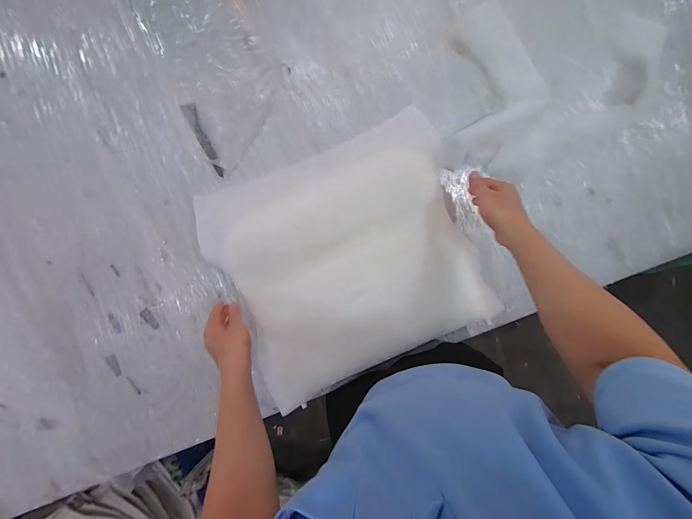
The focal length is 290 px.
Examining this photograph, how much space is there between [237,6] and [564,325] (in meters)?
0.801

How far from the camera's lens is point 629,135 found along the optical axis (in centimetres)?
64.6

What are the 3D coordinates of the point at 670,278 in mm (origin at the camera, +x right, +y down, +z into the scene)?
(1541, 91, 1398)

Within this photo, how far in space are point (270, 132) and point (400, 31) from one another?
34.0 cm

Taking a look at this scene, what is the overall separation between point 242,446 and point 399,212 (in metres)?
0.464

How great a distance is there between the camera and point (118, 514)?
80.9 centimetres

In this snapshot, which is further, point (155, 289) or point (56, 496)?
point (56, 496)

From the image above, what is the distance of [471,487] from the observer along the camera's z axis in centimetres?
22.5

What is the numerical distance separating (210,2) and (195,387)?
829 mm

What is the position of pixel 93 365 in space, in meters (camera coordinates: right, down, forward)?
(-0.581, 0.245, 0.680)

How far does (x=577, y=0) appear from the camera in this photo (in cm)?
61.5

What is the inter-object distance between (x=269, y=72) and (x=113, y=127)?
34.4 centimetres

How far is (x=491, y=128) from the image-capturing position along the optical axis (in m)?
0.625

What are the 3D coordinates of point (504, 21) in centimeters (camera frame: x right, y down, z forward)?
(32.8, -49.2, 61.0)

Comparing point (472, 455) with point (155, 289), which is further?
point (155, 289)

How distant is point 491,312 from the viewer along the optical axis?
2.087ft

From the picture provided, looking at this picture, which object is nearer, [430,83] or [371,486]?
[371,486]

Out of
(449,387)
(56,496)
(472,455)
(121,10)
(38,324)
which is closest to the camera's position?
(472,455)

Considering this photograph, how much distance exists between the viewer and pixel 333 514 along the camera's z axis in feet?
0.802

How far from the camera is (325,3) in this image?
0.599 meters

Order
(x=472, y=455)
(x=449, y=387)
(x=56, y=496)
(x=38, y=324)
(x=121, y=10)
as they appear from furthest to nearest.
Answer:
(x=56, y=496) > (x=38, y=324) > (x=121, y=10) > (x=449, y=387) > (x=472, y=455)

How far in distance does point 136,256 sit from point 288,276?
347 millimetres

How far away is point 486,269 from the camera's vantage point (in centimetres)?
69.9
